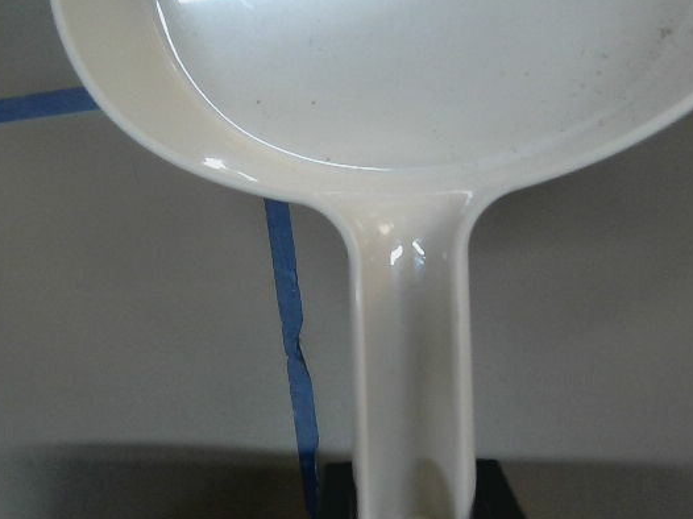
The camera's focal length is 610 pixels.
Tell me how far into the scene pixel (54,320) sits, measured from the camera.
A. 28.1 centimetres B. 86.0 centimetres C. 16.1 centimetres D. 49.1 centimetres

A

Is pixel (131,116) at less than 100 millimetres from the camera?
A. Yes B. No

B

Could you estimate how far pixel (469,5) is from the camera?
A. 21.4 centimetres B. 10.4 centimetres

A

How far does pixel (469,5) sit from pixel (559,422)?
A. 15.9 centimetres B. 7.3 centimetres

A

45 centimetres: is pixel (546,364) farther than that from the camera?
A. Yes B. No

B

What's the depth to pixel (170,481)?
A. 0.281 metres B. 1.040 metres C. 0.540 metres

A

